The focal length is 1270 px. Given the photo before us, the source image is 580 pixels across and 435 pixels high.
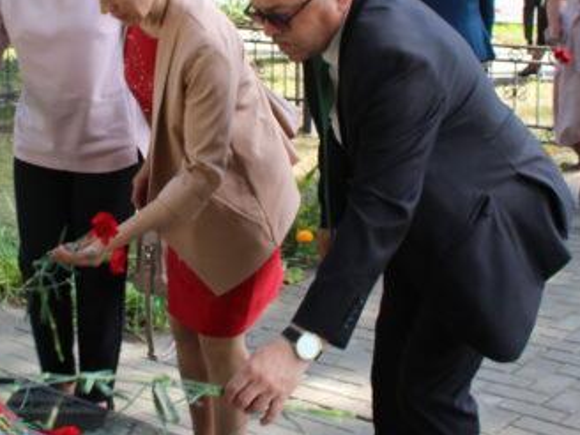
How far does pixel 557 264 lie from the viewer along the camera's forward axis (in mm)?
3151

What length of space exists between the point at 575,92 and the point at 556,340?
236 centimetres

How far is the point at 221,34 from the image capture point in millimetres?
3528

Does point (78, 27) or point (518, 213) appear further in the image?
point (78, 27)

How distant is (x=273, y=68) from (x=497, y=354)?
10530 mm

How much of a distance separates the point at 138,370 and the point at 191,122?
2.05 metres

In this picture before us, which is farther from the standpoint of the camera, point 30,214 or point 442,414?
point 30,214

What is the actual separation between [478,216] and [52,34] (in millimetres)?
1728

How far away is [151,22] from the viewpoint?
3.52 metres

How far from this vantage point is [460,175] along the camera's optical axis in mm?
2967

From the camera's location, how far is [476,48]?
8.06m

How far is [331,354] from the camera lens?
5.70 metres

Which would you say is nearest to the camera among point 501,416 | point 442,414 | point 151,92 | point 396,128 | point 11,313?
point 396,128

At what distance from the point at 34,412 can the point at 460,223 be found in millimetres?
1178

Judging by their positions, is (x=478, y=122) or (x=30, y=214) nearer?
(x=478, y=122)

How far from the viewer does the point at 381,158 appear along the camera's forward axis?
9.13ft

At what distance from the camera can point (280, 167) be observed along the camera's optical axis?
12.1 ft

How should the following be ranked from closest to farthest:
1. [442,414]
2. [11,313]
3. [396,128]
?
1. [396,128]
2. [442,414]
3. [11,313]

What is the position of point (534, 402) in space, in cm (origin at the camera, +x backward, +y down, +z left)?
(-509, 70, -93)

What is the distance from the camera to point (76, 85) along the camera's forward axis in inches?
160

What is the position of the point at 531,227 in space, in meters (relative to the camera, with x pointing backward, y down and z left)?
(-3.07, 0.02, -0.56)

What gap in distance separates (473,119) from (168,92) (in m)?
0.95

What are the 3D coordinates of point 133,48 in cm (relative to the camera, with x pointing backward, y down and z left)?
(-390, -52, 48)
